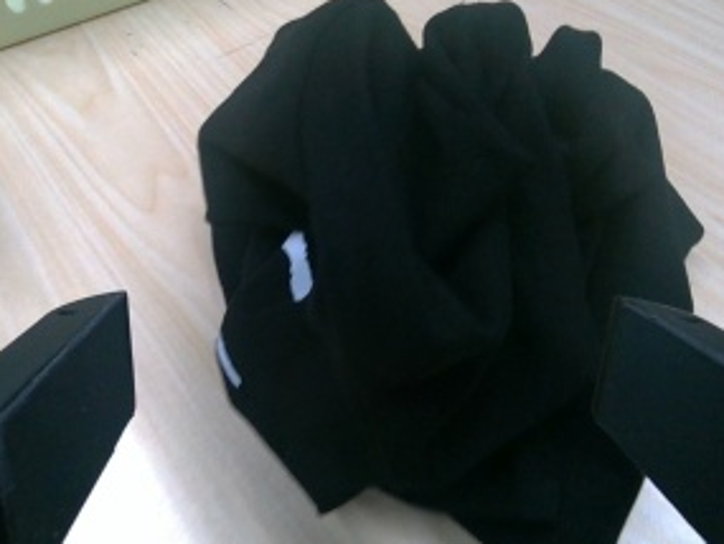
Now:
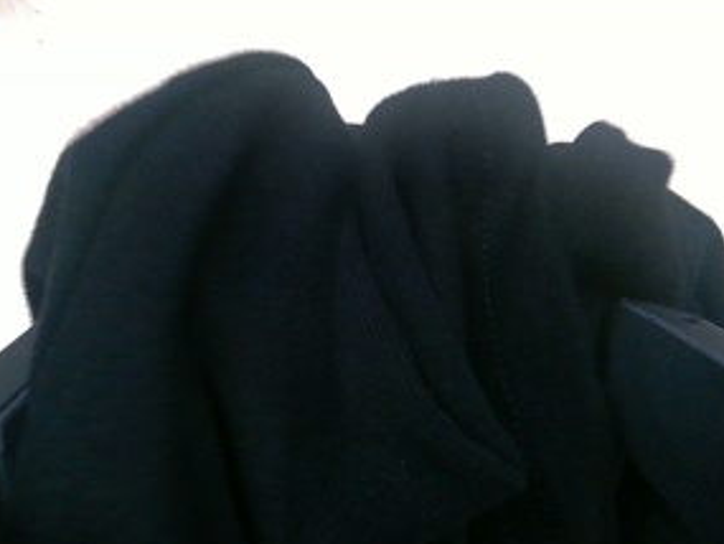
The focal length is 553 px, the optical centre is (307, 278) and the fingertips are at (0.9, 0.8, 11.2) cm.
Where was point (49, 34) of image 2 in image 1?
[140, 48]
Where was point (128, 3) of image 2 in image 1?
[199, 28]
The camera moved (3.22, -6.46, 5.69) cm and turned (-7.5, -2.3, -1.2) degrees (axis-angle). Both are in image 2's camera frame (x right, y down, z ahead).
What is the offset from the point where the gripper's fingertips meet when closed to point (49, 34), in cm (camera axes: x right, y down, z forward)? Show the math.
In image 1: (140, 48)
Lens distortion: small
With the camera's turn undone = (140, 48) rotated by (7.5, 2.3, 1.2) degrees = (160, -43)
Disparity in x = 160 - 49 = 111 px
Pixels from centre = 160 - 307 = -147 px
Depth = (focal length * move right - pixels from centre * move ahead) / disparity = (553 * 3.22 - (-147) * 5.69) / 111 = (1780.66 - (-836.43)) / 111 = 2617.09 / 111 = 23.6 cm
Right of the camera = (x - centre x) * depth / focal length = (49 - 307) * 23.6 / 553 = -11.0 cm
Down from the camera = (y - centre y) * depth / focal length = (34 - 278) * 23.6 / 553 = -10.4 cm
Offset = (right, down, depth) - fingertips = (-11.0, -10.4, 23.6) - (0.9, 0.8, 11.2) = (-11.9, -11.2, 12.4) cm
Is that point where the fingertips would close? no
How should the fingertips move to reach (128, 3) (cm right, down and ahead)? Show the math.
In image 1: (199, 28)
Lens distortion: small
With the camera's turn undone = (199, 28) rotated by (7.5, 2.3, 1.2) degrees = (221, -65)
Disparity in x = 221 - 128 = 93 px
Pixels from centre = 221 - 307 = -86 px
Depth = (focal length * move right - pixels from centre * move ahead) / disparity = (553 * 3.22 - (-86) * 5.69) / 93 = (1780.66 - (-489.34)) / 93 = 2270 / 93 = 24.4 cm
Right of the camera = (x - centre x) * depth / focal length = (128 - 307) * 24.4 / 553 = -7.9 cm
Down from the camera = (y - centre y) * depth / focal length = (3 - 278) * 24.4 / 553 = -12.1 cm
Offset = (right, down, depth) - fingertips = (-7.9, -12.1, 24.4) - (0.9, 0.8, 11.2) = (-8.8, -12.9, 13.2) cm
Is that point where the fingertips would close? no
